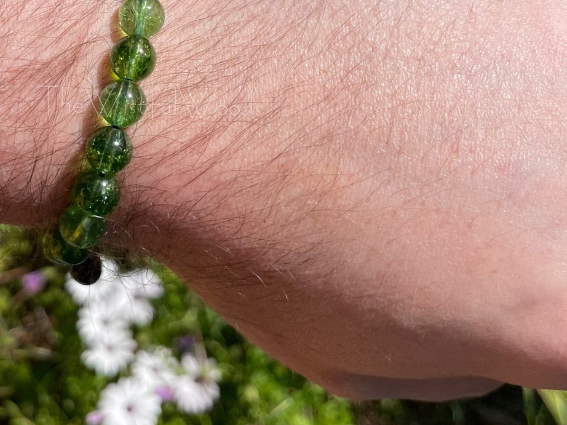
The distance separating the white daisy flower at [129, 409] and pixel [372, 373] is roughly 0.229 m.
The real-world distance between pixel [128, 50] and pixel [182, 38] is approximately 0.048 m.
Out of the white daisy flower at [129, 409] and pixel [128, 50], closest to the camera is pixel [128, 50].
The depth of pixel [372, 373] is 0.694 m.
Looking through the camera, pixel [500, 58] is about 0.676 m away.
